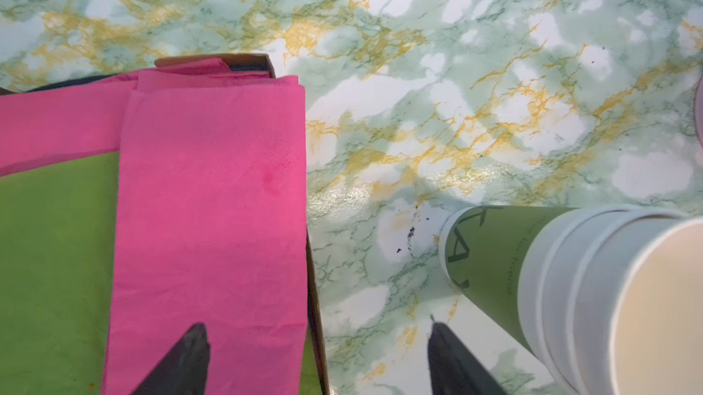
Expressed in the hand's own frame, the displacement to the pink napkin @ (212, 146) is 54mm to the left, 10mm up and 102mm forward.
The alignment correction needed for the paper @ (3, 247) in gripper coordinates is 158mm to the left and 27mm down.
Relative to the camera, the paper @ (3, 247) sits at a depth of 168mm.
